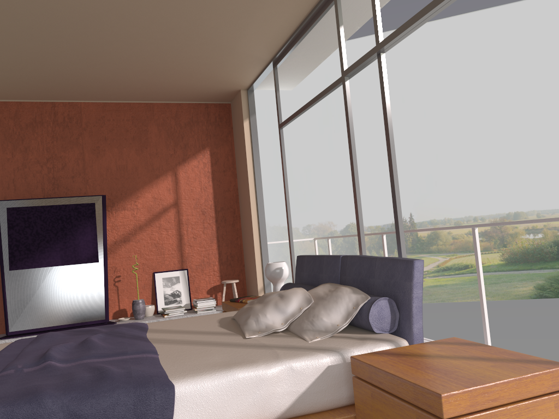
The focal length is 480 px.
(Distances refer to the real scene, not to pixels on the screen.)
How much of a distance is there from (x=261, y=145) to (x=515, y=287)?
1344 cm

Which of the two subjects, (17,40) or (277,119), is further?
(277,119)

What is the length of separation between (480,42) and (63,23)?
2093 centimetres

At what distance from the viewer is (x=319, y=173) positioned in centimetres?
2367

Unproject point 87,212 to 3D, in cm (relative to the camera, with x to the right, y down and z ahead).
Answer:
(-235, 4, 590)

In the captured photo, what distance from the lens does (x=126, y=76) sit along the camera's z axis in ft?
18.5

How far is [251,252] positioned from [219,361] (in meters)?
4.27

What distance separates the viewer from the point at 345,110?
3.95m

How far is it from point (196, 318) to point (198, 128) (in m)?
3.79

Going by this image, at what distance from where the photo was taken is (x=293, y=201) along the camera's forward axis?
948 inches

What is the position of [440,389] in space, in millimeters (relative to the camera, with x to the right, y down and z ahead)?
(530, 592, 1589)

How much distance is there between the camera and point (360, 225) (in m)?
3.86

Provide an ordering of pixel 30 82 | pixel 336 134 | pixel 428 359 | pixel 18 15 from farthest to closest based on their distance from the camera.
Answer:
pixel 336 134 > pixel 30 82 > pixel 18 15 > pixel 428 359

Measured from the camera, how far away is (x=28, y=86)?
18.6 feet

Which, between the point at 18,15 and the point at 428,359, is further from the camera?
the point at 18,15

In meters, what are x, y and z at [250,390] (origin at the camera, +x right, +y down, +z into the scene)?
(-0.12, 0.77, 2.07)

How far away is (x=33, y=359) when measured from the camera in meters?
2.49

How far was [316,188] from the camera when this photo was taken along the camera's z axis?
77.7 ft

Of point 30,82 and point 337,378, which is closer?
point 337,378

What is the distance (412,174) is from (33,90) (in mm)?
18630

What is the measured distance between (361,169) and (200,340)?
20.8 meters

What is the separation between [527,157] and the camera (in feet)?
67.3

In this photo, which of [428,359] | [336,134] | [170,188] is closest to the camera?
[428,359]
